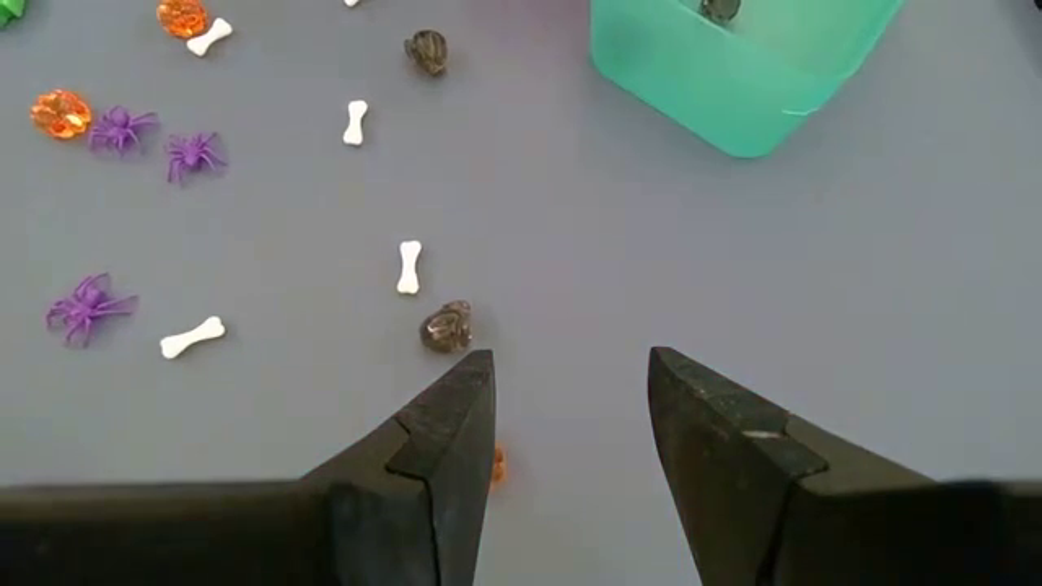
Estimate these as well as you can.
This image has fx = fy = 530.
The real-world width of the trinket at pixel (446, 326) is close to 2.0 centimeters.
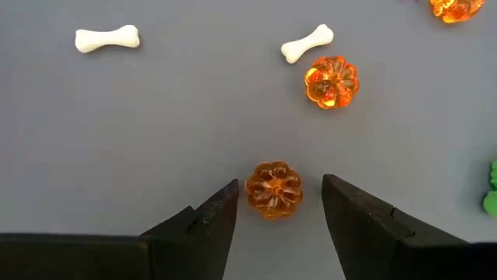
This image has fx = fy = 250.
The real-world width of the orange pumpkin at pixel (273, 190) is close to 2.2 centimeters.
